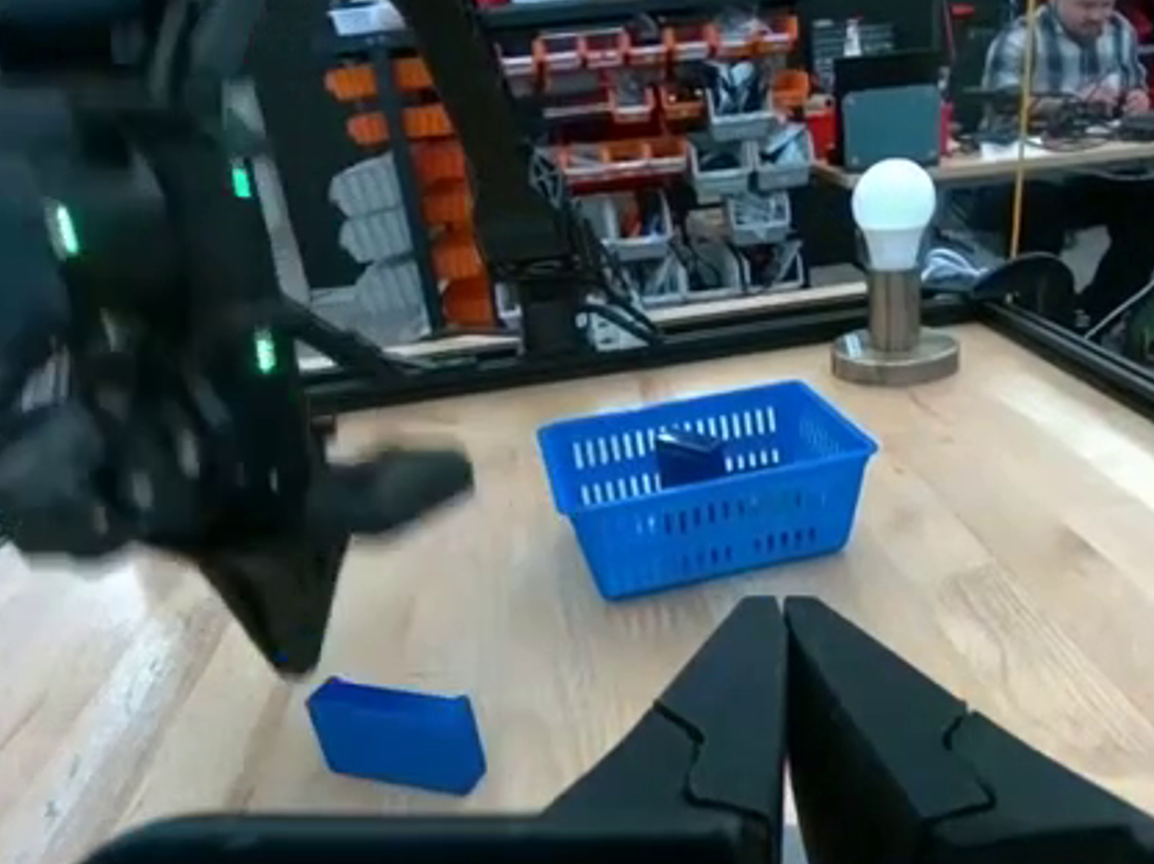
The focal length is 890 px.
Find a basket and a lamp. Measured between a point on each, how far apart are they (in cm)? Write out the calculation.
Basket: at (665, 538), depth ≈ 42.1 cm
Lamp: at (892, 353), depth ≈ 67.6 cm
Offset across the image ≈ 20.6 cm
Depth offset = 67.6 - 42.1 = 25.5 cm
Distance = √(offset across the image² + depth offset²) = √(20.6² + 25.5²) = 32.8 cm
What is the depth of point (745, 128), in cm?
223.9
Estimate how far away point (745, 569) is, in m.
0.446
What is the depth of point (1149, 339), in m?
2.885
